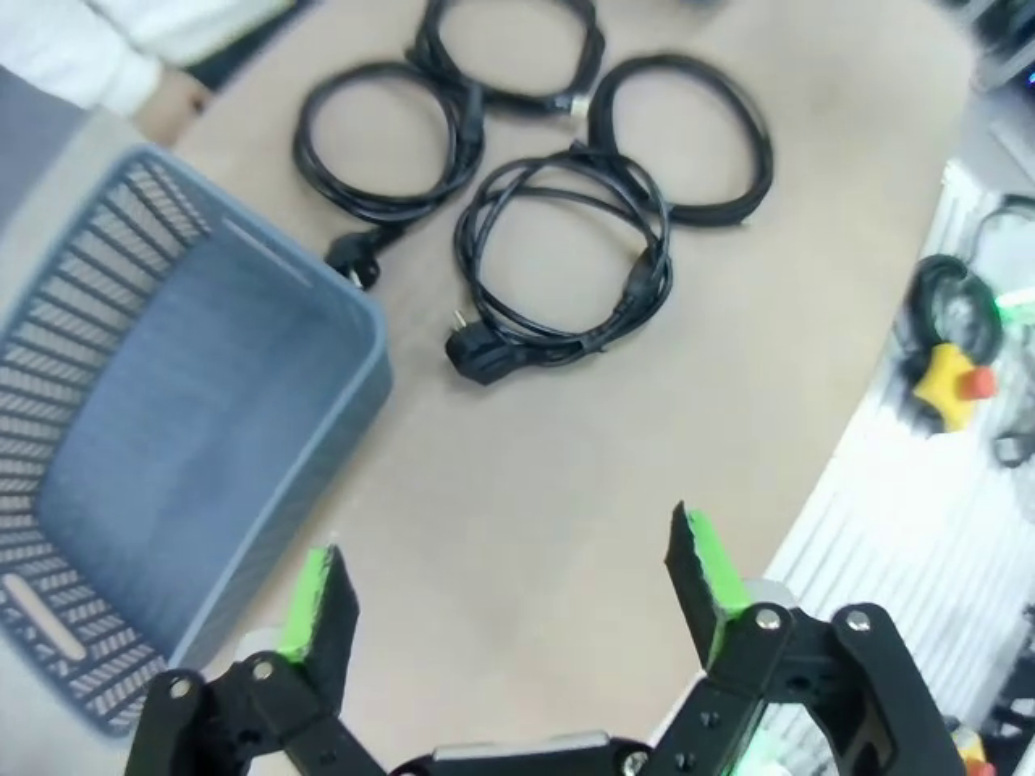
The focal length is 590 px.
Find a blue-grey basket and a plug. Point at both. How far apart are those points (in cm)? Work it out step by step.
Blue-grey basket: pixel (196, 372), depth ~ 38.7 cm
Plug: pixel (482, 356), depth ~ 38.0 cm
Gap in the image plane ~ 21.4 cm
Depth gap = 38.7 - 38.0 = 0.7 cm
Total distance = sqrt(gap in the image plane**2 + depth gap**2) = sqrt(21.4**2 + 0.7**2) = 21.4 cm
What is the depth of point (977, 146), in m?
1.071
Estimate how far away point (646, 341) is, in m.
0.422
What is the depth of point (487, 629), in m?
0.385
